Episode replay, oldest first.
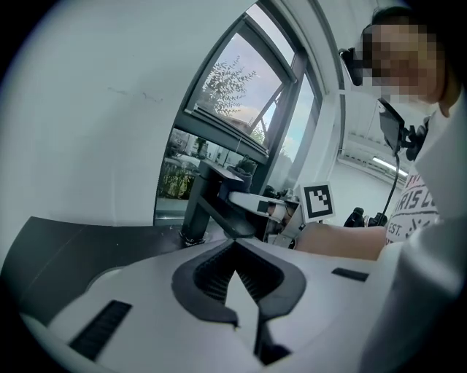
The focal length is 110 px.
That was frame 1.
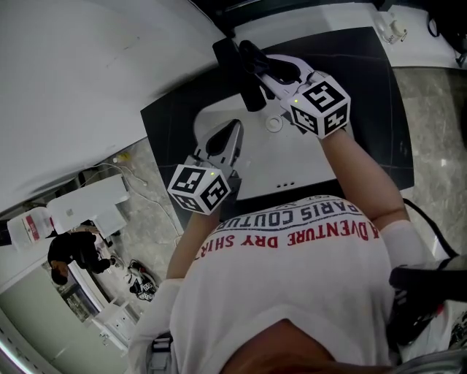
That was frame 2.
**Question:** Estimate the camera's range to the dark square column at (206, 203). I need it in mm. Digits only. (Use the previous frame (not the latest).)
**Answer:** 182

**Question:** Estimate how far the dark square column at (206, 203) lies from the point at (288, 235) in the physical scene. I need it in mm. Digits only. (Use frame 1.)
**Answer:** 148

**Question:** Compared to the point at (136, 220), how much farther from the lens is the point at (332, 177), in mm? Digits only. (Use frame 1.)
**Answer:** 2738

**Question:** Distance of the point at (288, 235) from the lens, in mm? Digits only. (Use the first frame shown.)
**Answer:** 166

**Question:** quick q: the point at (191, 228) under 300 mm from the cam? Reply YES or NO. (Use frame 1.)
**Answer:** YES

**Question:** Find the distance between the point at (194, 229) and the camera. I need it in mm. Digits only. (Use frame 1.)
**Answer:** 220

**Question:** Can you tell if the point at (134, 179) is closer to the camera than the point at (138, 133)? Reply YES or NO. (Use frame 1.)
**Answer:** NO

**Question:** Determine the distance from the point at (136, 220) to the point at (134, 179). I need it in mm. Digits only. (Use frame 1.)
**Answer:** 108

